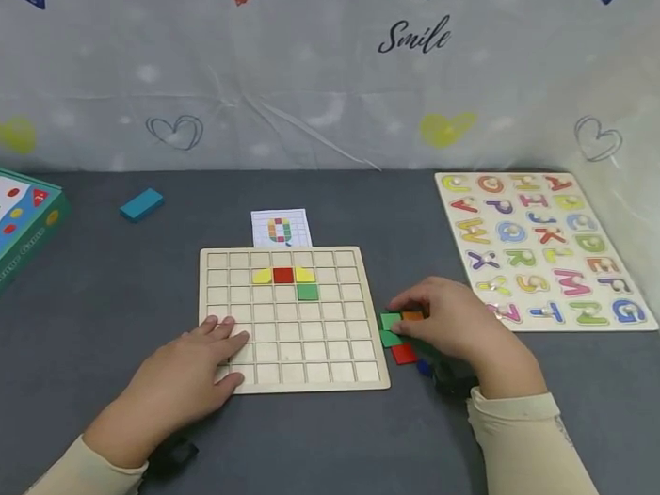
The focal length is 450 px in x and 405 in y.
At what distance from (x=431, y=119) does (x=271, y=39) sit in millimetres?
265

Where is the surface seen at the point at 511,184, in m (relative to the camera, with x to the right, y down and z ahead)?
(0.273, -0.105, 0.755)

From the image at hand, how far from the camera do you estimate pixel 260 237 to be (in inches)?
24.75

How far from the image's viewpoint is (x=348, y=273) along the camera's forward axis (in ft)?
2.010

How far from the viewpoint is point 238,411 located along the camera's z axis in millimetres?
480

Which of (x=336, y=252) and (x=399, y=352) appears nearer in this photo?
(x=399, y=352)

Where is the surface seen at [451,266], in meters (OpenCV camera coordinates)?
(0.161, 0.031, 0.643)

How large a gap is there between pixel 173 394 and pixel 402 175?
54.0cm

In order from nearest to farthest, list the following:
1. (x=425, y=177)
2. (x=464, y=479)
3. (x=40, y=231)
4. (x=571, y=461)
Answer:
(x=571, y=461), (x=464, y=479), (x=40, y=231), (x=425, y=177)

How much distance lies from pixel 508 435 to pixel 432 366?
0.358 ft

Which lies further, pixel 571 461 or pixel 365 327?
pixel 365 327

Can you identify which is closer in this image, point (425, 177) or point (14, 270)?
point (14, 270)

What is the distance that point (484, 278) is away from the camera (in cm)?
64.4

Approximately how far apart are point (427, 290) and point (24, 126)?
57.8 centimetres

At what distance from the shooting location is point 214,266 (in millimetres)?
585

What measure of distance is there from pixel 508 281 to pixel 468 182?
7.39 inches

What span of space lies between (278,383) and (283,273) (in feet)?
0.531

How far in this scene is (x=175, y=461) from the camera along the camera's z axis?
41.7 centimetres

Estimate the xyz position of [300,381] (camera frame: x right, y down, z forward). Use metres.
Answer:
(-0.034, 0.173, 0.513)

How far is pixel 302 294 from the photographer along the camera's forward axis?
58.5 cm

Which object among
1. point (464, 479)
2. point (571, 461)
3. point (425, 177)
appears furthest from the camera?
point (425, 177)

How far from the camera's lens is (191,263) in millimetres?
577

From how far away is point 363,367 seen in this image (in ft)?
1.759
